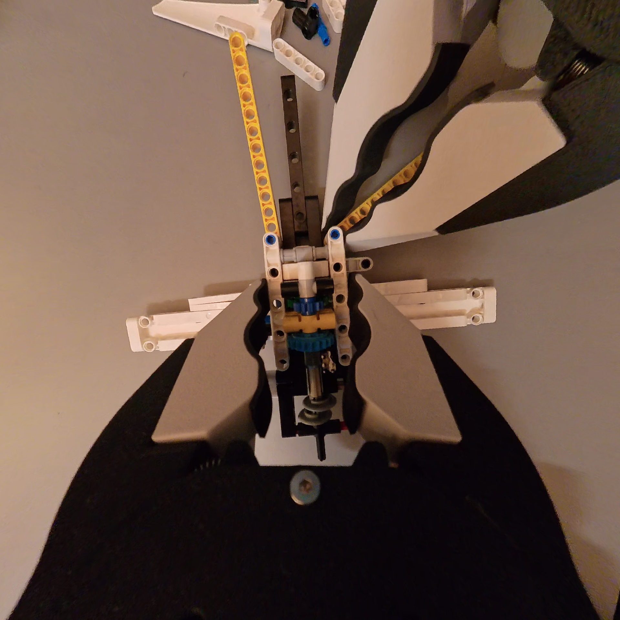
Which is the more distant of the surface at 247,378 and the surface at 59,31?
the surface at 59,31
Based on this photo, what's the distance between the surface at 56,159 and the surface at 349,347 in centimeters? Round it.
24 cm
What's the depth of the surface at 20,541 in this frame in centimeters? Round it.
19 cm
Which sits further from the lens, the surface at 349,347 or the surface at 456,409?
the surface at 349,347
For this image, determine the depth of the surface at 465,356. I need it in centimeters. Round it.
17 cm
